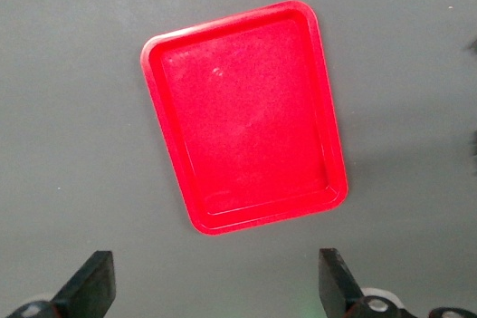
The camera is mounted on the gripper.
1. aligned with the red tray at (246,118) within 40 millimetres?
Nope
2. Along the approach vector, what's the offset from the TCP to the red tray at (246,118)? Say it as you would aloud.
Four hundred seven millimetres
